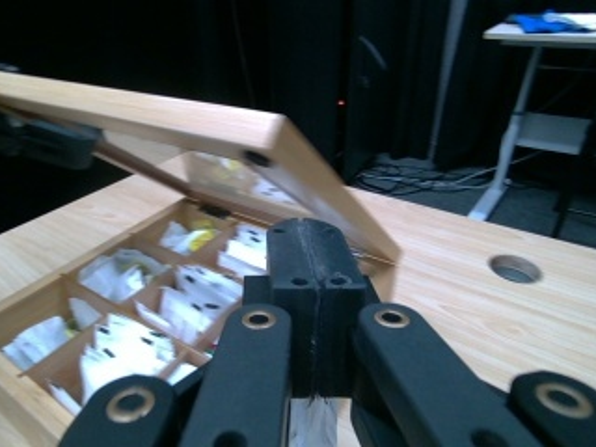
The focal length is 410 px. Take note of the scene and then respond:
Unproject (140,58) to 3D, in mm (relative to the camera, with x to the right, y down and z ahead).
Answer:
(-508, -532, 1266)

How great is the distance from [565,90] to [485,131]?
15.47 inches

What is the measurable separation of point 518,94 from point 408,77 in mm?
542

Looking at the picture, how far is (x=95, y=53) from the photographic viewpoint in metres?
1.12

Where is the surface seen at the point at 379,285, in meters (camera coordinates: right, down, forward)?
(0.058, 0.045, 0.300)

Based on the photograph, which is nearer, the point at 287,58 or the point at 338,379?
the point at 338,379

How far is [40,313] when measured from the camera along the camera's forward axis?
29.5 cm

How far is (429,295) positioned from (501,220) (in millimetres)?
1582

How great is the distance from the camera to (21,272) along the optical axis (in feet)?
1.38

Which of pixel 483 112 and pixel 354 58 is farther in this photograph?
pixel 483 112

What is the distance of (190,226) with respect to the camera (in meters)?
0.40

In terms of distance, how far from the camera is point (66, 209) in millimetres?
542

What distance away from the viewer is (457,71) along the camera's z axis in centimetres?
198.0

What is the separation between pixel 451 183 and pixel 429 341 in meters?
2.16

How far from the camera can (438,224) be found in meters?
0.52

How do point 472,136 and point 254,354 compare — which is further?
point 472,136

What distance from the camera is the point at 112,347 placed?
248 mm

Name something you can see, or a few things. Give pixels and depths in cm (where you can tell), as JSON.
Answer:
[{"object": "white tea bag", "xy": [311, 421]}, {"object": "lid", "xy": [125, 112], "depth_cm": 14.7}]
